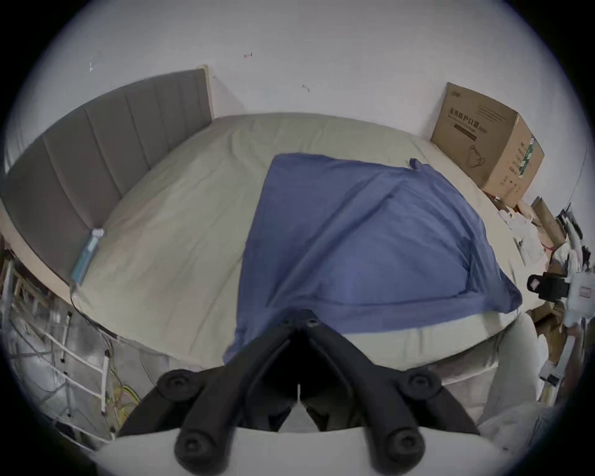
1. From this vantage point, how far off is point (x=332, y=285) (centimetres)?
Relative to the camera, point (x=332, y=285) sits at a depth of 23.5 centimetres.
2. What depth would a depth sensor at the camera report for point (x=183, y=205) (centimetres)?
From where the picture was taken, point (x=183, y=205) is about 33.1 centimetres away.
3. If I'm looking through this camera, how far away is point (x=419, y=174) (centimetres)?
From where the picture was taken, point (x=419, y=174) is about 44.4 centimetres away.
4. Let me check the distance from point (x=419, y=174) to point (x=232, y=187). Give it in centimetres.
Between point (x=419, y=174) and point (x=232, y=187), the distance is 53.7 centimetres.
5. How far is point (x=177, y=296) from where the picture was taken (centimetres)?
Relative to the camera, point (x=177, y=296) sits at a depth of 21.0 centimetres.
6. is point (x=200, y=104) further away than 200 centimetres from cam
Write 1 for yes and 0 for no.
0
